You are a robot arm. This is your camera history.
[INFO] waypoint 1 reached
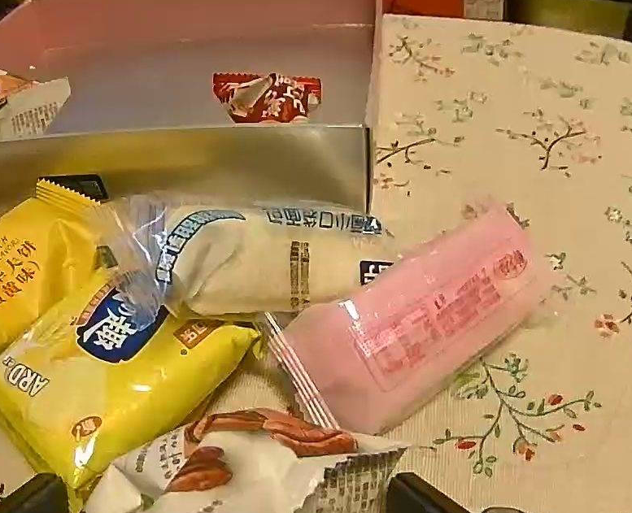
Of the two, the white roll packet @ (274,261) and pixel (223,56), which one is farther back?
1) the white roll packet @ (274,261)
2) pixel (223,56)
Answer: 2) pixel (223,56)
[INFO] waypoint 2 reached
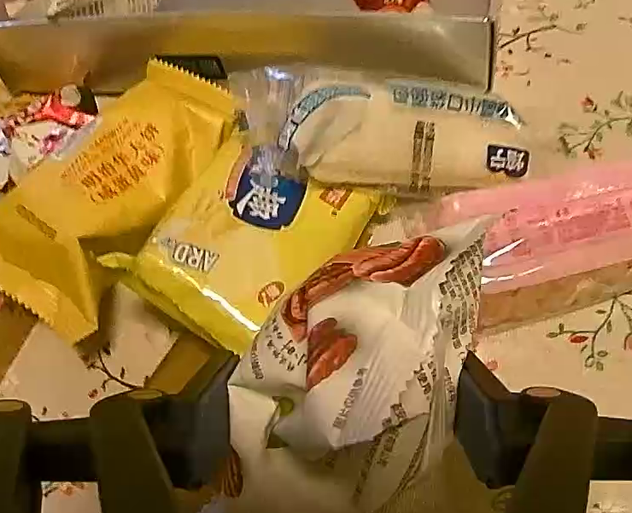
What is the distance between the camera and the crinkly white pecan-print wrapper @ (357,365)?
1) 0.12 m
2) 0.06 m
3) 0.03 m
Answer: 1) 0.12 m
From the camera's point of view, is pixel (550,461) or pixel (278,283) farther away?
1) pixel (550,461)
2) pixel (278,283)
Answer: 2) pixel (278,283)
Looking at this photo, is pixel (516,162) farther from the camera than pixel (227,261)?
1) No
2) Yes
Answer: 2) Yes
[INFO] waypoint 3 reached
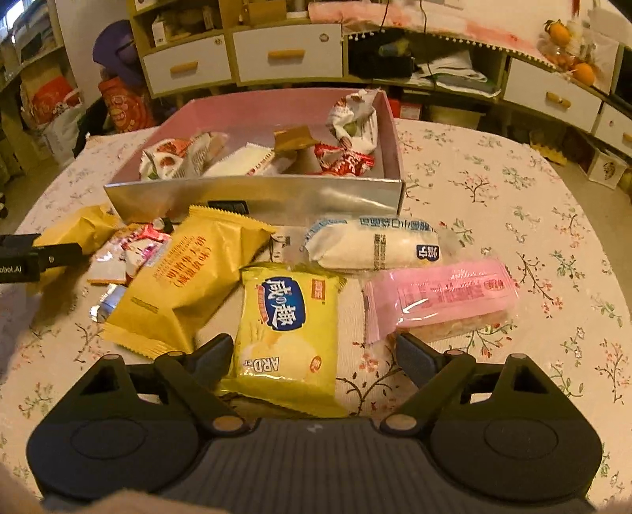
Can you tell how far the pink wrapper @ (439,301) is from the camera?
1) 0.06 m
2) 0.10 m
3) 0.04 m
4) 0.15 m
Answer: 4) 0.15 m
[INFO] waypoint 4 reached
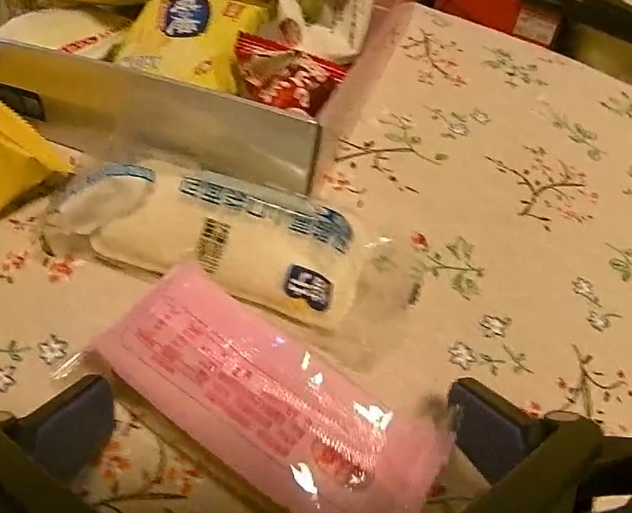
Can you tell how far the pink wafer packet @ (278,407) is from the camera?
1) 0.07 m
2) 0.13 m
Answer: 2) 0.13 m
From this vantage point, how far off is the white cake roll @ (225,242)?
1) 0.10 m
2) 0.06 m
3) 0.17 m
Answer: 3) 0.17 m
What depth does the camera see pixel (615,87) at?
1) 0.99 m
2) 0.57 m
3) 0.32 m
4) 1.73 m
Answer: 3) 0.32 m
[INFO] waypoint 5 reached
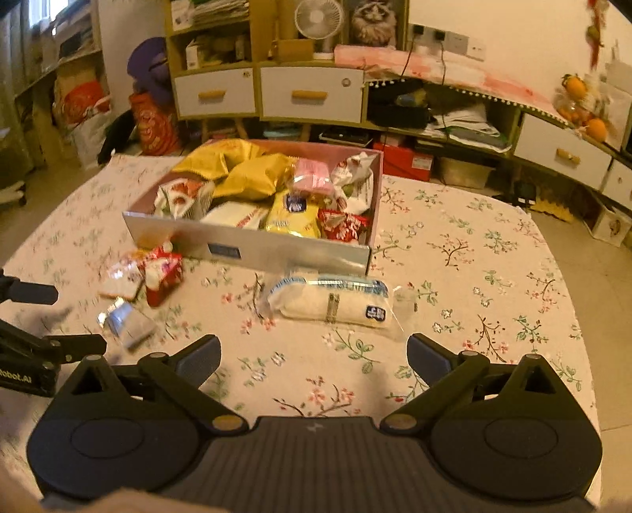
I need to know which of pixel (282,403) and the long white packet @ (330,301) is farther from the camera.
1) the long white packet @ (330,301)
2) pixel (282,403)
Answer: 1) the long white packet @ (330,301)
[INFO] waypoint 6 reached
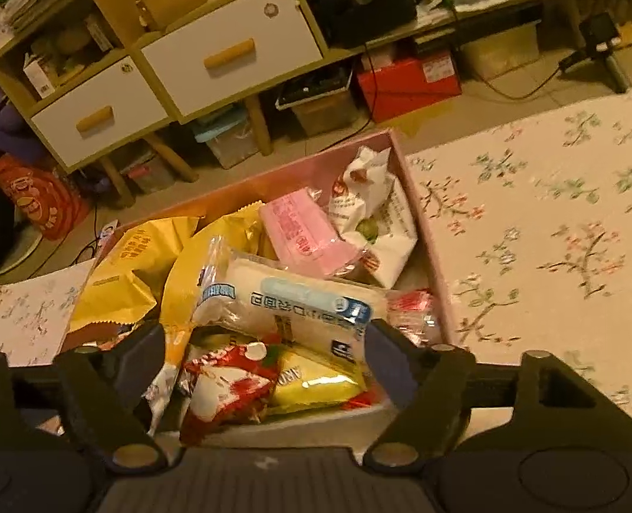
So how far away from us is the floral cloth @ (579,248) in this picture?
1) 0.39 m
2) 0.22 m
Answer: 2) 0.22 m
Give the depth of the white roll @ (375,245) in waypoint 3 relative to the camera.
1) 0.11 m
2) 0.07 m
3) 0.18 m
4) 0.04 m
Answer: 3) 0.18 m
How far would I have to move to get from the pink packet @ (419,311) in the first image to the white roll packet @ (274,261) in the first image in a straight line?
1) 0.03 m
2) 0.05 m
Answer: 2) 0.05 m
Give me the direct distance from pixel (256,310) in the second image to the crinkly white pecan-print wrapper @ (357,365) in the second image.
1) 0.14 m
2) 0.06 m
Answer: 2) 0.06 m
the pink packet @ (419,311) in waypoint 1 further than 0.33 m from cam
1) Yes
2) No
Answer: 2) No
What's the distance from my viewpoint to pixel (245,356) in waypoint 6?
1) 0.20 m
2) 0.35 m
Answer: 1) 0.20 m
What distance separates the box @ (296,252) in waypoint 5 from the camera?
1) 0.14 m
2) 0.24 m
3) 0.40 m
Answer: 2) 0.24 m
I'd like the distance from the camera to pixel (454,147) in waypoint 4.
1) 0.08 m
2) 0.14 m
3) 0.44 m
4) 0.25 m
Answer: 4) 0.25 m
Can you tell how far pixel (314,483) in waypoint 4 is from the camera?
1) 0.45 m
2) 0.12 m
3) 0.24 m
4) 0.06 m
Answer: 2) 0.12 m
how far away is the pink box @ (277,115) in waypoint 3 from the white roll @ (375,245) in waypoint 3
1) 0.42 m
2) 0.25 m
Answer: 2) 0.25 m
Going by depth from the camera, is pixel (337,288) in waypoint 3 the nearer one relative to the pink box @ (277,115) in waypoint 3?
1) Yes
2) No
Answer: 1) Yes
